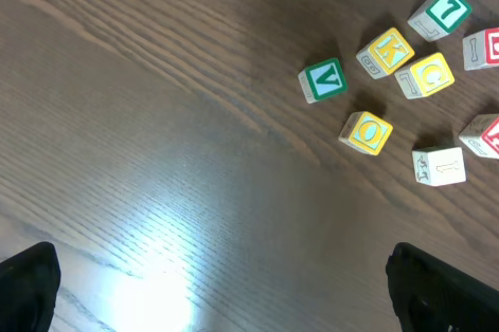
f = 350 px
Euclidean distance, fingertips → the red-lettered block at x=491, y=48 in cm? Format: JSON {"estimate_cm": 32.4}
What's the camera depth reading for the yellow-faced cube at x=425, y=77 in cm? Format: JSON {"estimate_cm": 29.3}
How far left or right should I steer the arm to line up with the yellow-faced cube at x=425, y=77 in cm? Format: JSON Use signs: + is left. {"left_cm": -17.7}
